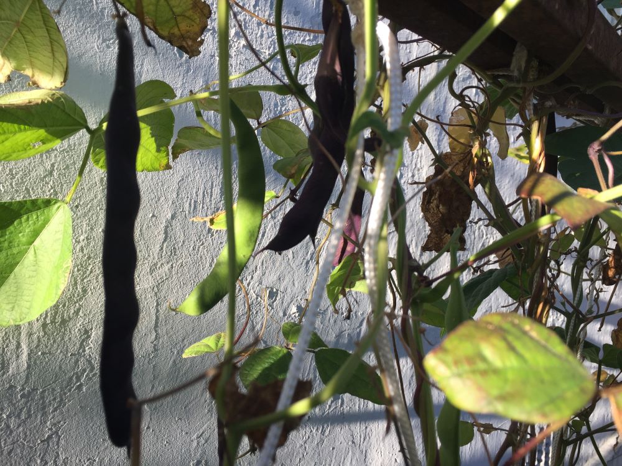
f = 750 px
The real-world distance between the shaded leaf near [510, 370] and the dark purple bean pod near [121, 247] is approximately six inches.
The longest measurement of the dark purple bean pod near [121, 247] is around six inches.
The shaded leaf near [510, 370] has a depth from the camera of ten inches.
